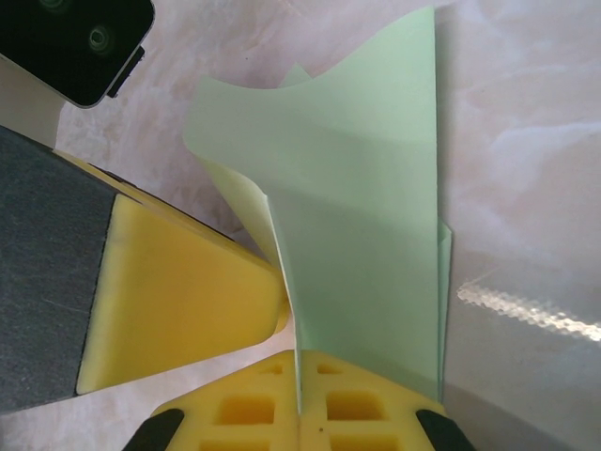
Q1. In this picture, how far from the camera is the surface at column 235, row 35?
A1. Roughly 7.0 in from the viewpoint.

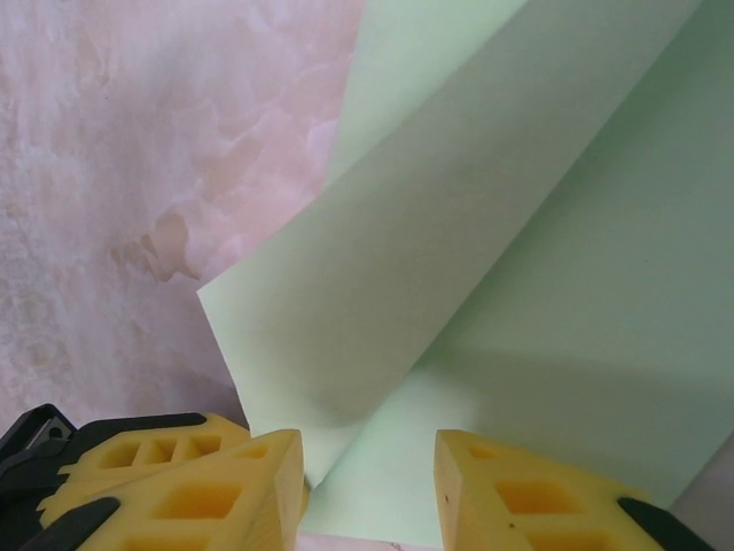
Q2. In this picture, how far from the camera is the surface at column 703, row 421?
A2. Roughly 2.8 in from the viewpoint.

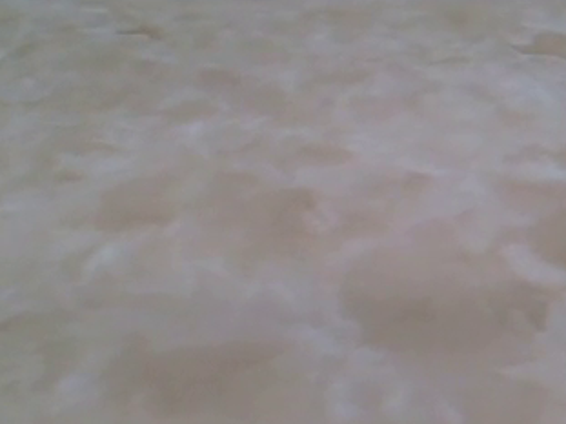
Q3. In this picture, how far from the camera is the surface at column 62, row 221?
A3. Roughly 11.3 in from the viewpoint.

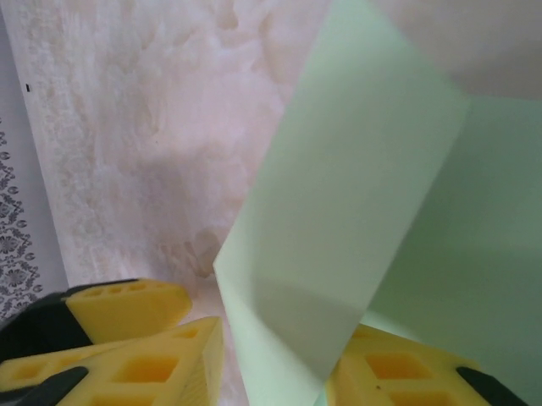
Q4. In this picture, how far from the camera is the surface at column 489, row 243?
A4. Roughly 2.9 in from the viewpoint.

